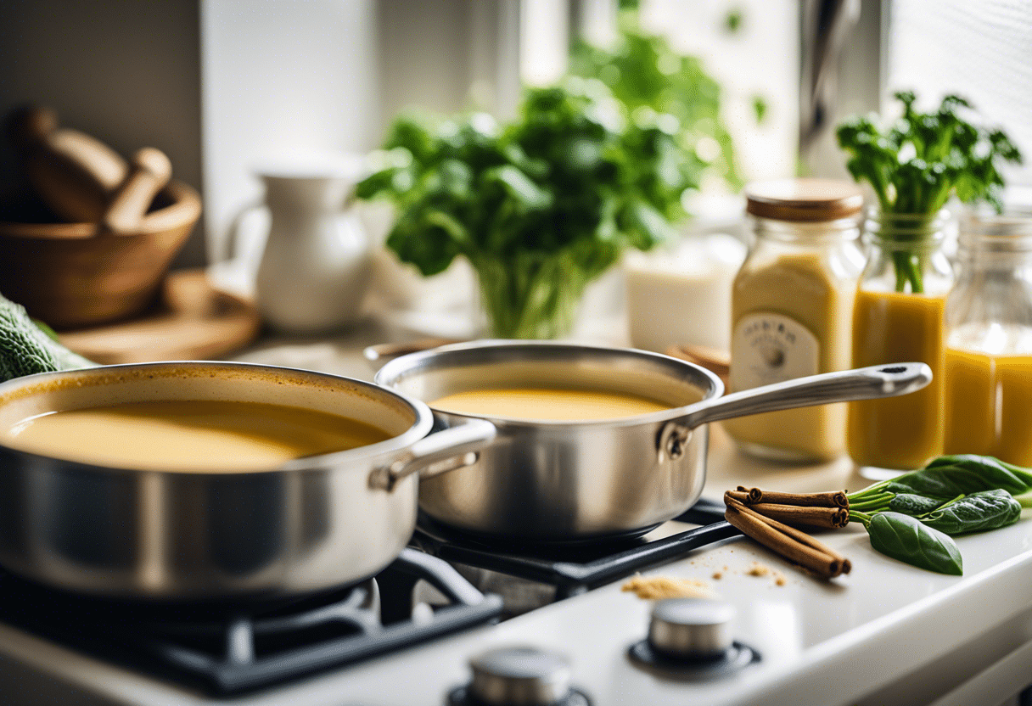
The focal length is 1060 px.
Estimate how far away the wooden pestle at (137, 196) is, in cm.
151.4
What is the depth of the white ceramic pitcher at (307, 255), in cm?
164.1
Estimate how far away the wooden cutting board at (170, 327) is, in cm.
154.9
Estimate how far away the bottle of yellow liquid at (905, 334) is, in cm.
99.7
